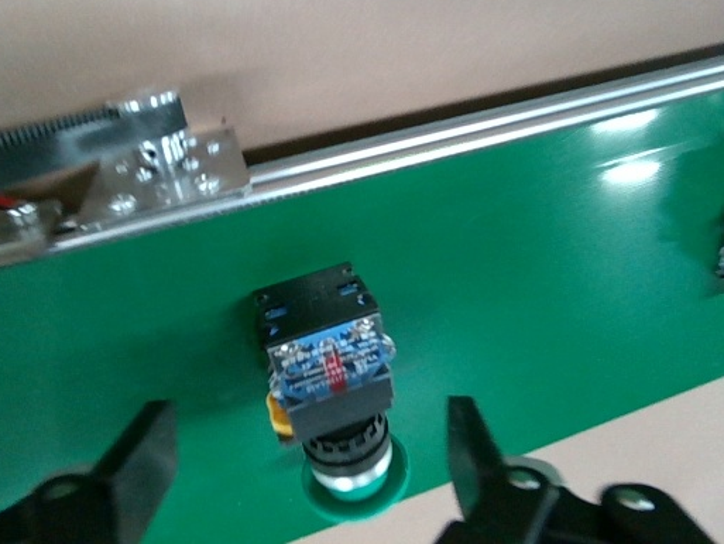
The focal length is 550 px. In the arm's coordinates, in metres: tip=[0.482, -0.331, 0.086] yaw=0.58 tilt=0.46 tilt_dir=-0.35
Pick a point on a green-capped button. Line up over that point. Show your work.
Green-capped button: at (322, 363)
Going straight down, the gripper lands at: (313, 418)
Error right in the picture ≈ 0.005 m
Error up in the picture ≈ 0.020 m
Picture right, in the arm's axes = (cos(yaw), sin(yaw)) = (cos(0.58), sin(0.58)) = (0.836, 0.548)
Picture up, in the arm's axes = (-sin(yaw), cos(yaw)) = (-0.548, 0.836)
Move = error right × picture right + error up × picture up = 0.005 × (0.836, 0.548) + 0.020 × (-0.548, 0.836) = (-0.007, 0.019) m
Goal = tip + move = (0.482, -0.331) + (-0.007, 0.019) = (0.475, -0.312) m
Distance to move = √((-0.007)² + 0.019²) = 0.02025 m
Lined up before moving (within 0.02 m)? 0.02025 ≥ 0.02, so no
